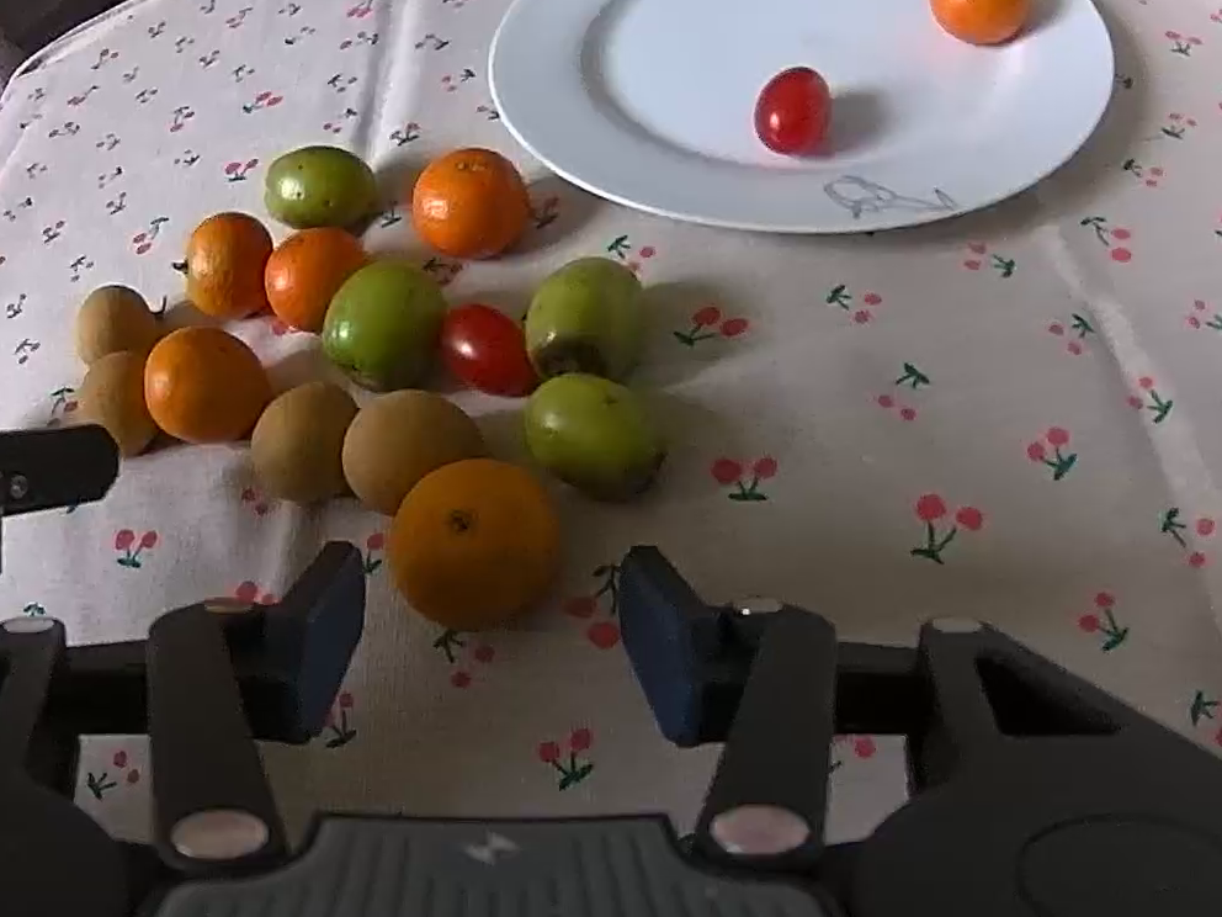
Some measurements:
Question: For my lab report, what is the width of the orange @ (476,541)?
Answer: The orange @ (476,541): about 3.3 centimetres.

Question: distance from camera to the orange @ (476,541)?
Answer: About 16.7 centimetres.

Question: Range to the white plate?
Answer: Roughly 29.3 centimetres.

